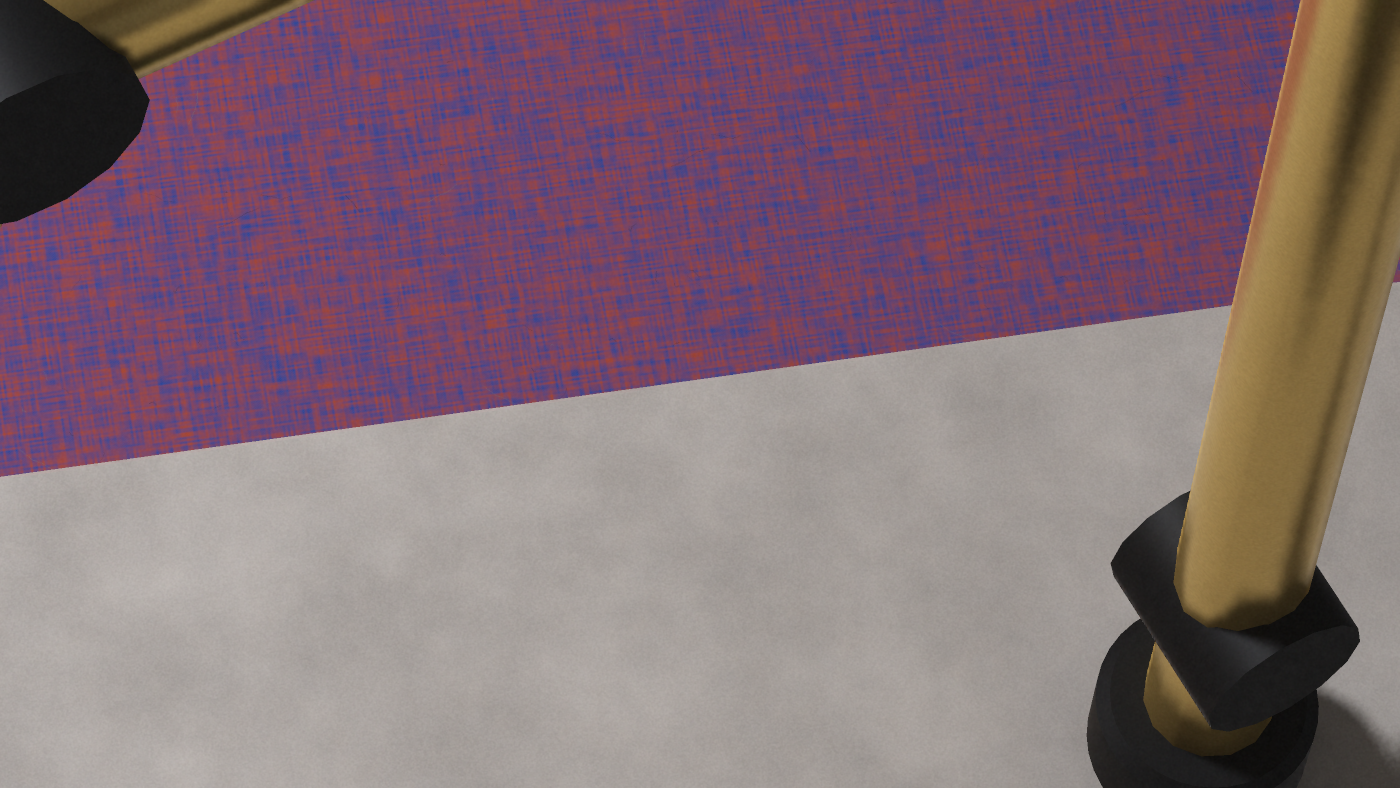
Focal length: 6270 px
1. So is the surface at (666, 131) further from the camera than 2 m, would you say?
Yes.
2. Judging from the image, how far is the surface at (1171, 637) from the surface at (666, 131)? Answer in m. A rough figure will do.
About 1.0 m.
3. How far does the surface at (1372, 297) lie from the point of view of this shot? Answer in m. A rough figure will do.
About 1.7 m.
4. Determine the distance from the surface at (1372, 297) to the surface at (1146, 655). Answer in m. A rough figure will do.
About 0.3 m.
